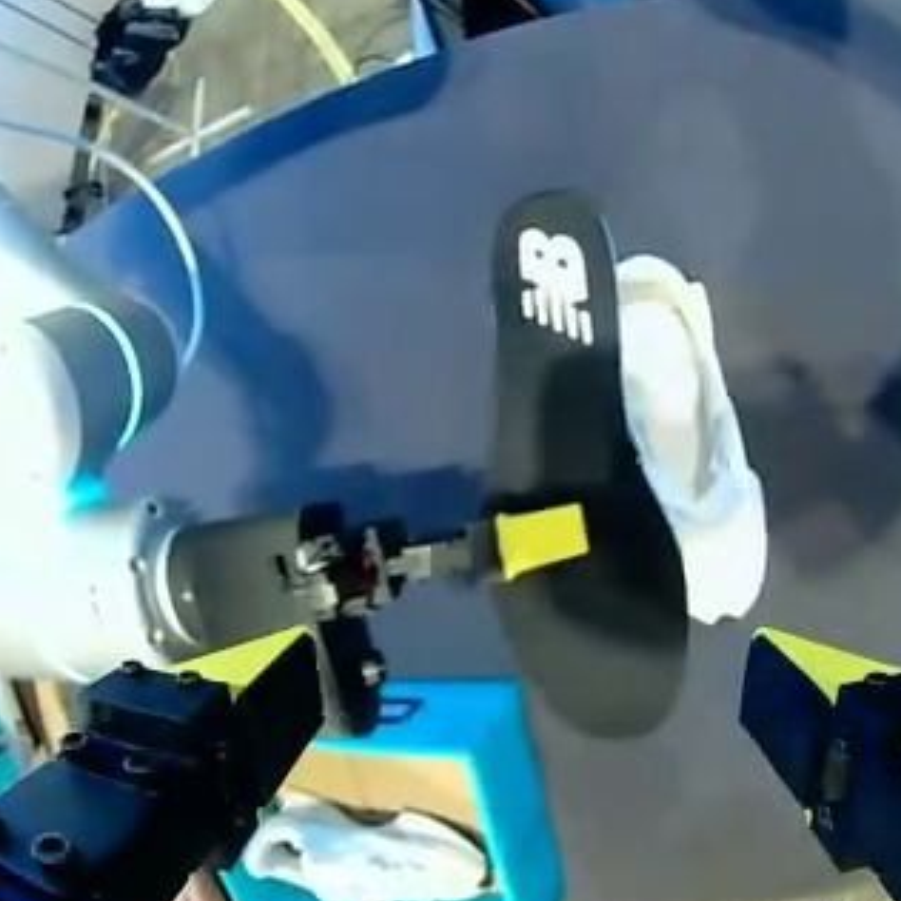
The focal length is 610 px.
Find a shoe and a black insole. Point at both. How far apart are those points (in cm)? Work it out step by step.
Shoe: pixel (680, 412), depth ≈ 40.6 cm
Black insole: pixel (597, 625), depth ≈ 25.8 cm
Offset in the image plane ≈ 11.9 cm
Depth offset = 40.6 − 25.8 = 14.8 cm
Total distance = √(offset in the image plane² + depth offset²) = √(11.9² + 14.8²) = 19.0 cm
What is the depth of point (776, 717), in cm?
8.9
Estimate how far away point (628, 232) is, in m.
0.513
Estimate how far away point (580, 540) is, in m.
0.259
